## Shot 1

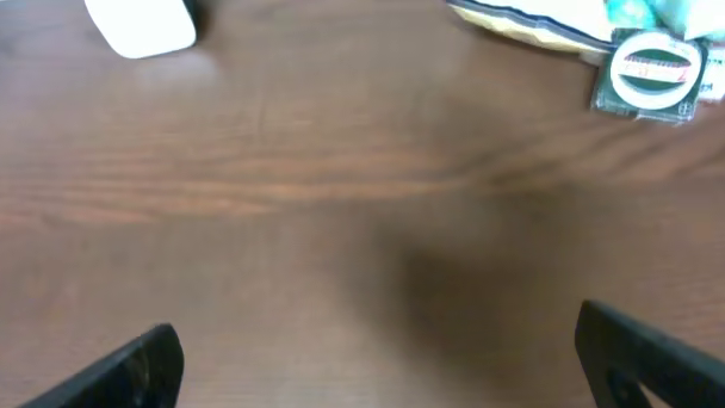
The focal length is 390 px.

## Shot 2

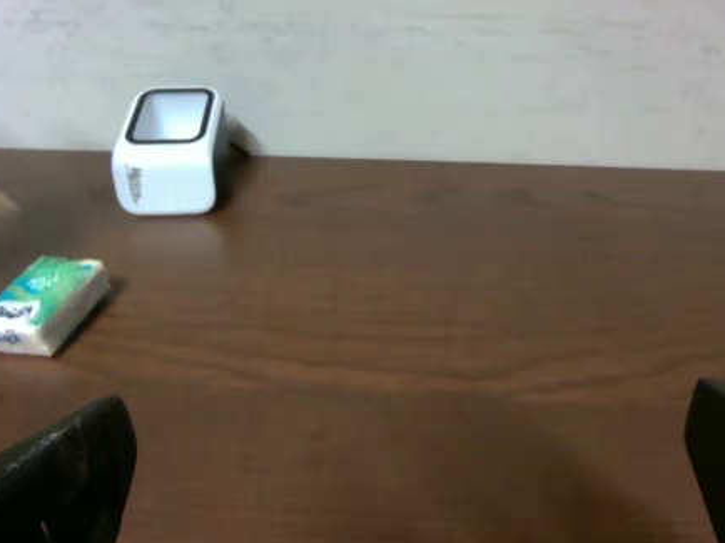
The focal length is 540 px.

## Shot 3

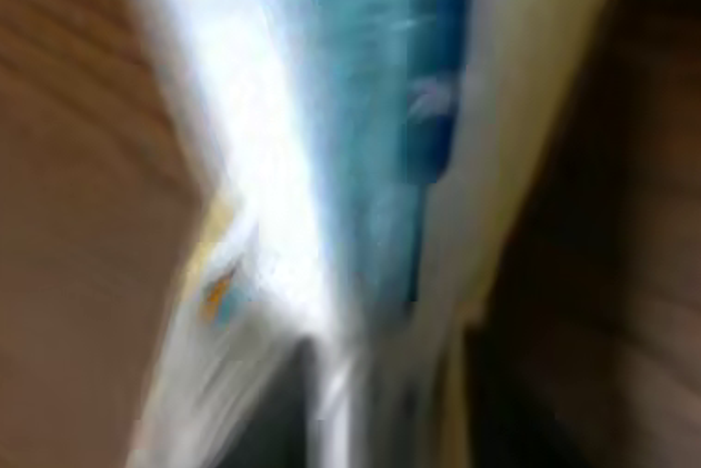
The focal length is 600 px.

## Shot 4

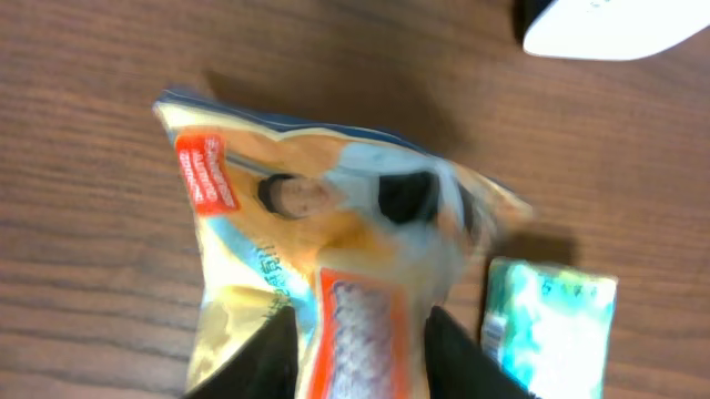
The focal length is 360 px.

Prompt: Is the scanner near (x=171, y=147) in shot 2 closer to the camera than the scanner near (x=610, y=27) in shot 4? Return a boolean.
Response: false

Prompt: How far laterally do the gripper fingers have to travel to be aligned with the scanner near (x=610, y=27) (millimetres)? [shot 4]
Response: right: 110 mm

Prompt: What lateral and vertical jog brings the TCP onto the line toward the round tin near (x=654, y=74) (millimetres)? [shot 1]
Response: right: 204 mm, then up: 43 mm

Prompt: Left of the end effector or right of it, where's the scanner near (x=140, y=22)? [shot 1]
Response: left

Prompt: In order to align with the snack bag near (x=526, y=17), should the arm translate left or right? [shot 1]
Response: right

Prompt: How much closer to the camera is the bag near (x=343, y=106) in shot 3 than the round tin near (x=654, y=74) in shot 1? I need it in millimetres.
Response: 147 mm

